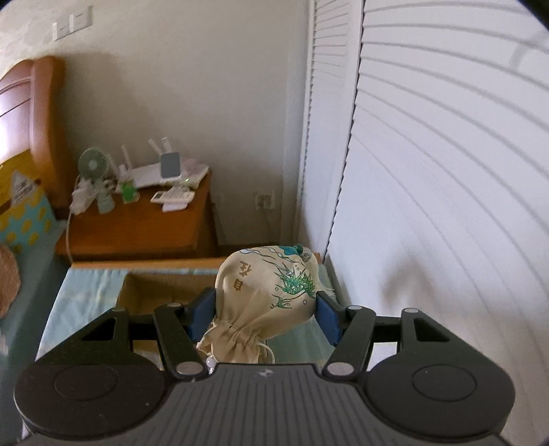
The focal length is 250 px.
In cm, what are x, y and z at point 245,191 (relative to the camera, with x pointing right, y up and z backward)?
(-8.2, 17.7, -101.8)

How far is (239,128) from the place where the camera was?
2.768ft

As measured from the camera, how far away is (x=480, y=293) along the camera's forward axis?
135 mm

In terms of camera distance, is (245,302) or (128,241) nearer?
(245,302)

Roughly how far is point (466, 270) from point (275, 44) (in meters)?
0.82

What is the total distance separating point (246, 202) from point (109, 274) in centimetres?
68.3

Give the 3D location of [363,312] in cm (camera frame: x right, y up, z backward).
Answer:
(3.8, -3.0, -9.1)

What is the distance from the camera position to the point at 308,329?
1.214 ft

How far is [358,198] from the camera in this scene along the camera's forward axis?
1.207ft

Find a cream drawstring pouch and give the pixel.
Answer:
(264, 292)

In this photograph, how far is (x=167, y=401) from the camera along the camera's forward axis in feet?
0.14

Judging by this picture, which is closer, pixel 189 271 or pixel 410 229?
pixel 410 229

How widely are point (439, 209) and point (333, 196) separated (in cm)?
28.4

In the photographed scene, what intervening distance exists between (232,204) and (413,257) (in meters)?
0.88

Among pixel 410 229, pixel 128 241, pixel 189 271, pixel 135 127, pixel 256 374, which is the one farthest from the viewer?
pixel 135 127

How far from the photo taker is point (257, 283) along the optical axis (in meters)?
0.13

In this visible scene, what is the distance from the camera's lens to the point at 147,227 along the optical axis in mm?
654

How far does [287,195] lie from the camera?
1023mm
